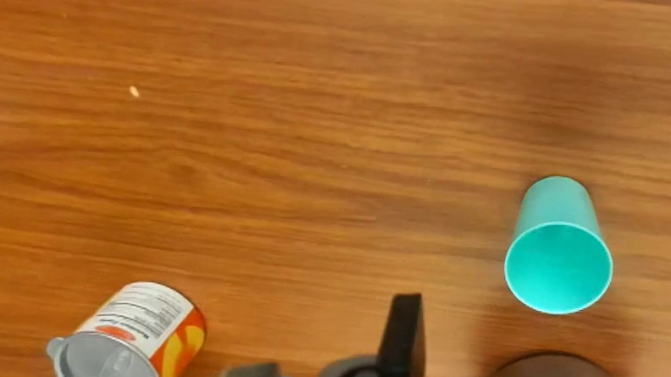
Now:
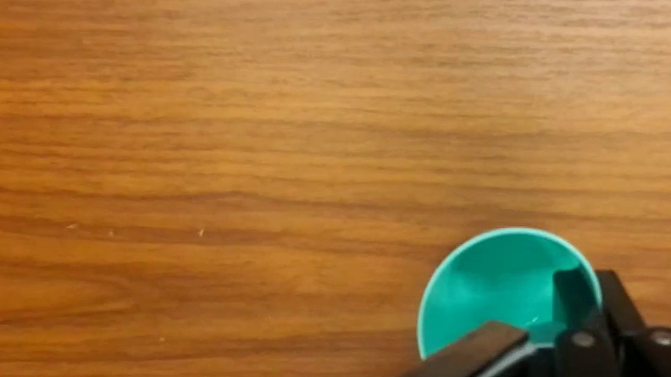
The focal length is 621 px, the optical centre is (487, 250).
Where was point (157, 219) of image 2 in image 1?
[400, 168]
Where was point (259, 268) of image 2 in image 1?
[464, 206]
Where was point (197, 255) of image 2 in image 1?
[425, 193]
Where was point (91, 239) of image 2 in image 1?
[356, 175]
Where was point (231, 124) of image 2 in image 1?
[456, 112]
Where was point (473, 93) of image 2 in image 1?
[628, 110]
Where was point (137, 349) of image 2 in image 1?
[381, 244]
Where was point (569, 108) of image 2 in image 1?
out of view
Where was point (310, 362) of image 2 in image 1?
[490, 265]
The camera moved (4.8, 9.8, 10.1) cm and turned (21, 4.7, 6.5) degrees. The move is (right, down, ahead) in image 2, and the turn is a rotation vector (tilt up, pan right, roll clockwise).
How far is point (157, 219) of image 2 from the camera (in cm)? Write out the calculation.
In image 1: (400, 168)
Lens distortion: small
With the camera's turn undone = (400, 168) rotated by (-21, -4.7, -6.5) degrees = (349, 413)
Disparity in y = 413 - 219 = 194 px
Pixels from centre = 413 - 250 = 163 px
Depth = (focal length * move down - pixels from centre * move ahead) / disparity = (621 * 9.8 - 163 * 10.1) / 194 = (6085.8 - 1646.3) / 194 = 4439.5 / 194 = 22.9 cm
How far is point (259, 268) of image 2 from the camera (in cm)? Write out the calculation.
In image 1: (464, 206)
Lens distortion: small
With the camera's turn undone = (464, 206) rotated by (-21, -4.7, -6.5) degrees = (418, 446)
Disparity in y = 446 - 268 = 178 px
Pixels from centre = 446 - 250 = 196 px
Depth = (focal length * move down - pixels from centre * move ahead) / disparity = (621 * 9.8 - 196 * 10.1) / 178 = (6085.8 - 1979.6) / 178 = 4106.2 / 178 = 23.1 cm
